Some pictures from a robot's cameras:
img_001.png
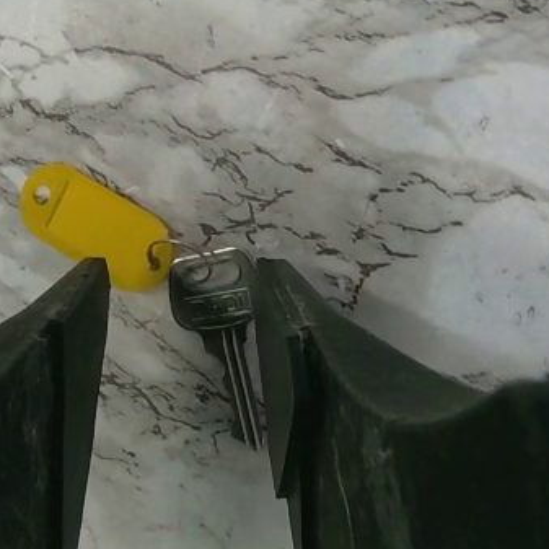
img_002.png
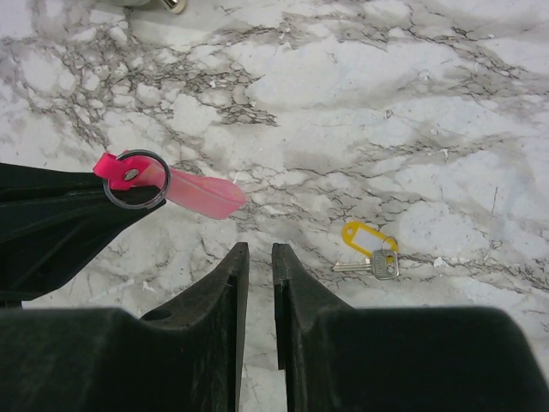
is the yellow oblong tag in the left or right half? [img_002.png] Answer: right
